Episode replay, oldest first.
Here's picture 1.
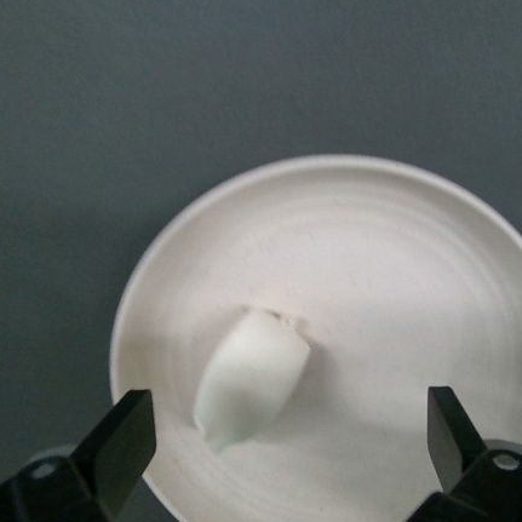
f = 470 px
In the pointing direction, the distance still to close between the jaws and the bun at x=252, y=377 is 5.9 centimeters.
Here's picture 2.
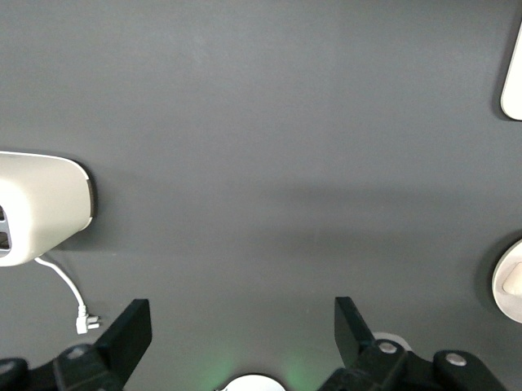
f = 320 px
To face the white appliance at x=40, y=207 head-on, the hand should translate 29.2 centimeters to the left and 2.7 centimeters up.
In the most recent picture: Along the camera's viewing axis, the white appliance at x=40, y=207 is 42.6 centimeters out.
